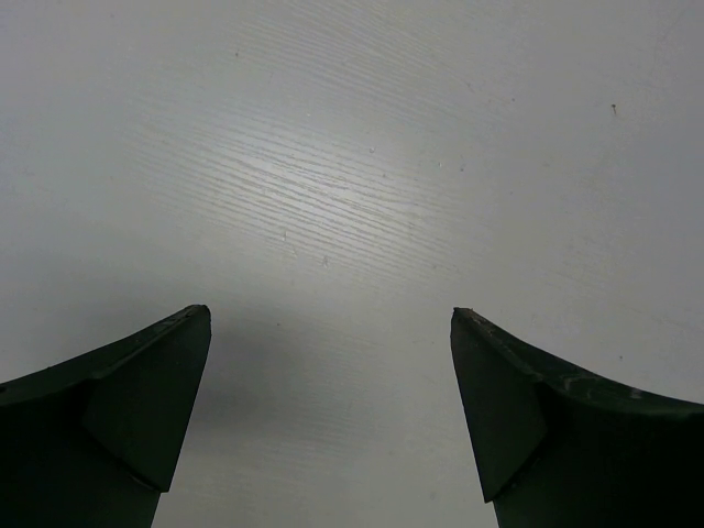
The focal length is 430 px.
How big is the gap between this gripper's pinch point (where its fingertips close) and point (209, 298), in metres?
0.15

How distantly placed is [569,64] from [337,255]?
23.1cm

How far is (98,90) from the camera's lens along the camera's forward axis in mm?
258

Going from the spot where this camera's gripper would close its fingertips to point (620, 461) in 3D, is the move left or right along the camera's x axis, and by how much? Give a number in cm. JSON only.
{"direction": "right", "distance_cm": 4.3}

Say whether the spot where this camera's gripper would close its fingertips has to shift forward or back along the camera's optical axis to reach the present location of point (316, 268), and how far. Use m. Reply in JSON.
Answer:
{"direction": "forward", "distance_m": 0.141}

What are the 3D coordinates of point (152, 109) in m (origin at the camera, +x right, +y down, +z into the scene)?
(-0.118, -0.098, 0.265)

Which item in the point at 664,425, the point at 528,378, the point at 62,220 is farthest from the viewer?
the point at 62,220

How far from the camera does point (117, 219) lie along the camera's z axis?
0.864ft

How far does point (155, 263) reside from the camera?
269mm

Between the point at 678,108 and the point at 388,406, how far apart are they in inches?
13.16

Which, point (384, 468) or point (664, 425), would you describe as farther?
point (384, 468)

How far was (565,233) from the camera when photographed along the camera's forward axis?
13.03 inches

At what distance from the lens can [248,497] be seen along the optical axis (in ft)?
0.94

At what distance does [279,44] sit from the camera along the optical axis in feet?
0.92

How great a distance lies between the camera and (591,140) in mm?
332

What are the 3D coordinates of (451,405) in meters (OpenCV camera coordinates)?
(0.079, 0.101, 0.316)

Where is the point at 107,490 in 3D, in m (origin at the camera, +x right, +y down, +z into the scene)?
(-0.049, 0.046, 0.088)

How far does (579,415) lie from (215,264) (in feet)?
0.80

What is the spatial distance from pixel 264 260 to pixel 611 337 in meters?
0.28

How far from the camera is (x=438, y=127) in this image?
0.30m

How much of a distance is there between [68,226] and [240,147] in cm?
11.4

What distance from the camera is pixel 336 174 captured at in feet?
0.95

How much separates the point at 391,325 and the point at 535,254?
0.12 meters

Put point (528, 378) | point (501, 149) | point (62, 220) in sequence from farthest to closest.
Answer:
point (501, 149) → point (62, 220) → point (528, 378)

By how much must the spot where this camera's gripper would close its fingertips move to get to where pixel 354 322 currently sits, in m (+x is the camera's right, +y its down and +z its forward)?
(0.013, 0.021, 0.149)

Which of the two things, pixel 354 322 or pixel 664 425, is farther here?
pixel 354 322
